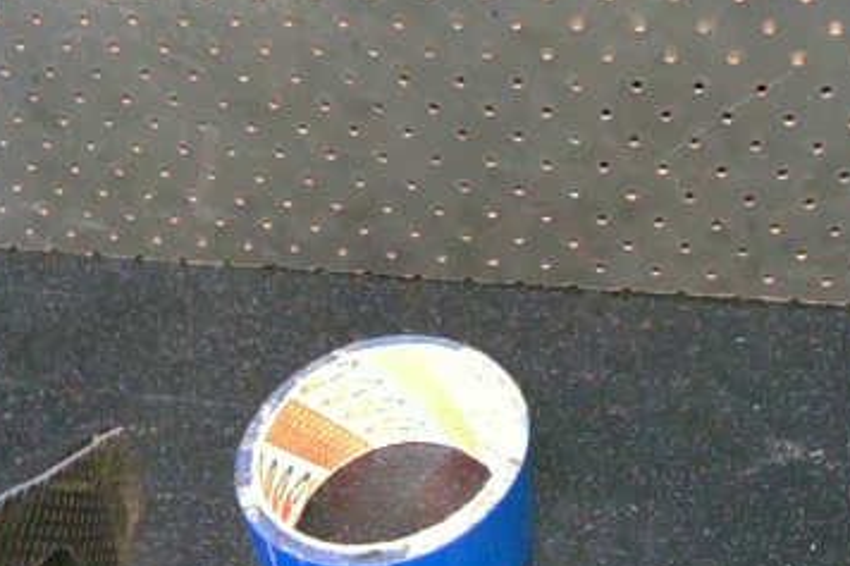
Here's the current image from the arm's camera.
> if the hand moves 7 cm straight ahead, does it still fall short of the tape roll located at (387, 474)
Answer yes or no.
Yes.
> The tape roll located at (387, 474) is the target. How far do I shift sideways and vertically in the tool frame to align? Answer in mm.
Shift 44 mm to the left and 157 mm down.
